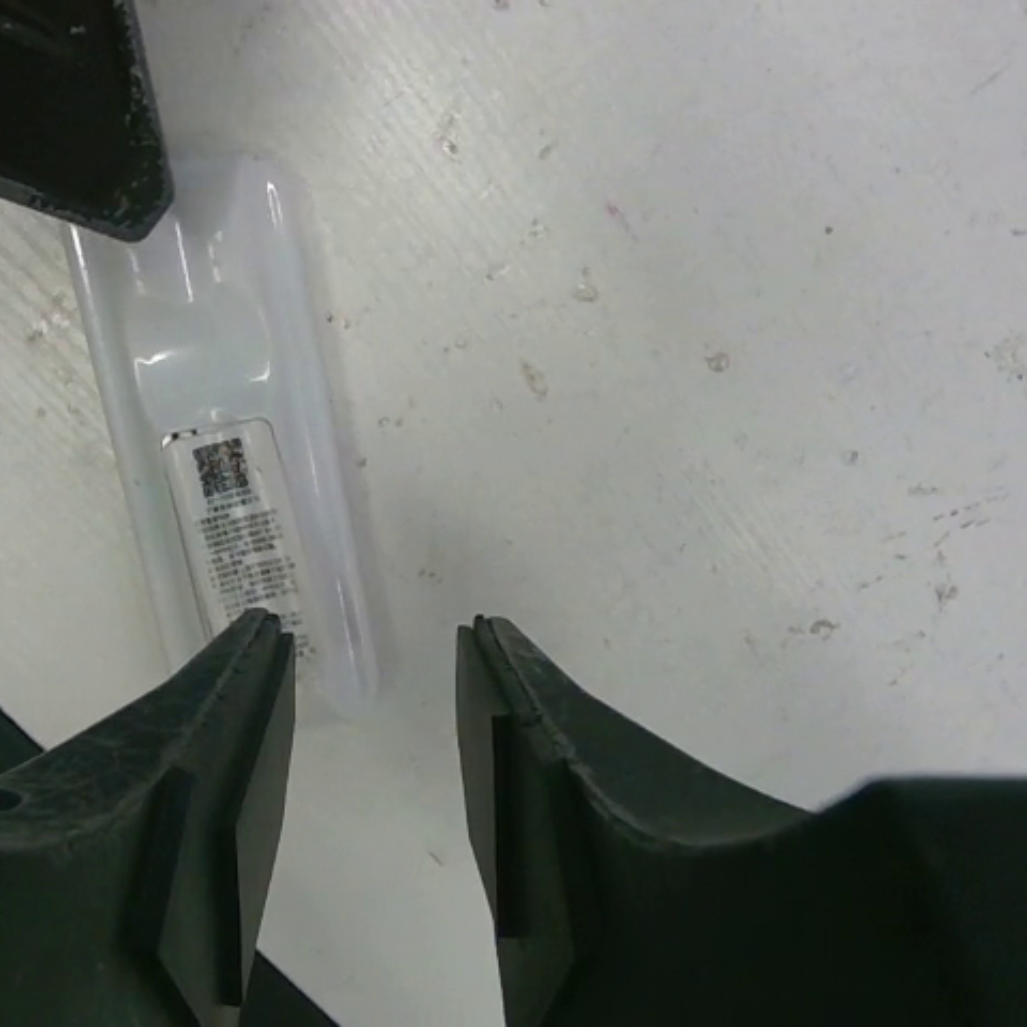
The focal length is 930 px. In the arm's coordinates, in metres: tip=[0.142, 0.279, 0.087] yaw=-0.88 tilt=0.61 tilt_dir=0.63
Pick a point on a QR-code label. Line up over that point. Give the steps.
QR-code label: at (225, 480)
Spot straight below the gripper: (363, 501)
Gap right in the picture ≈ -0.030 m
Gap up in the picture ≈ 0.011 m
Picture right, in the arm's axes = (cos(yaw), sin(yaw)) = (cos(-0.88), sin(-0.88)) = (0.637, -0.771)
Picture up, in the arm's axes = (-sin(yaw), cos(yaw)) = (0.771, 0.637)
Move = gap right × picture right + gap up × picture up = -0.030 × (0.637, -0.771) + 0.011 × (0.771, 0.637) = (-0.011, 0.030) m
Target = tip + move = (0.142, 0.279) + (-0.011, 0.030) = (0.131, 0.309) m
Length of the move = √((-0.011)² + 0.030²) = 0.032 m
Lined up before the move (within 0.02 m)? 0.032 ≥ 0.02, so no
